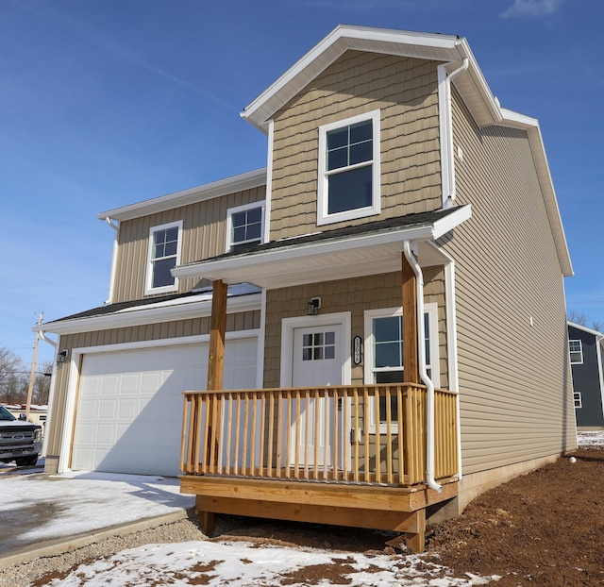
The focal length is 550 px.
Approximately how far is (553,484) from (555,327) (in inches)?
265

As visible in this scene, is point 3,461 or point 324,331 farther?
point 3,461

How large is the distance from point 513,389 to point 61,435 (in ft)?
28.3

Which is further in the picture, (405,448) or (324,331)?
(324,331)

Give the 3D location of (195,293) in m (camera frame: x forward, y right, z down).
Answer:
(10.90, -2.10, -0.01)

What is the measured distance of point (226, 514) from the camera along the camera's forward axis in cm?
681

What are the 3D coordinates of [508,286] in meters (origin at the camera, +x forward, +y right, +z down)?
(9.51, 3.57, -0.12)

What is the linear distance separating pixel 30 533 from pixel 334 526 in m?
3.39

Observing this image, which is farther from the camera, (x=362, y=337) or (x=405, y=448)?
(x=362, y=337)

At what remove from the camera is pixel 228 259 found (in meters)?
6.97

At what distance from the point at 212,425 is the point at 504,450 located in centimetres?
458

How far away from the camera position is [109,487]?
27.3 feet

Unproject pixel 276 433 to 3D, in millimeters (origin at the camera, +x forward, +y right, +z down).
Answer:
(7500, -354, 1911)

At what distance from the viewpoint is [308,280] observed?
25.4 ft

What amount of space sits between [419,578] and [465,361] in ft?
10.1

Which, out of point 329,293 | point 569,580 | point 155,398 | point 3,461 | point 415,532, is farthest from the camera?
point 3,461

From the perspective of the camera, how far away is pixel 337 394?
575 cm

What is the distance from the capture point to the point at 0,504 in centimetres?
689

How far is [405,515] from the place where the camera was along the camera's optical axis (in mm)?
5359

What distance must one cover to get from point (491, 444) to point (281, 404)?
3.39 metres

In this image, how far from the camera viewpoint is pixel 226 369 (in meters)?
9.32

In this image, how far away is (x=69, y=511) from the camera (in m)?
6.39

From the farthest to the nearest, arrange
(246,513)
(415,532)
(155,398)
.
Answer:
(155,398) → (246,513) → (415,532)
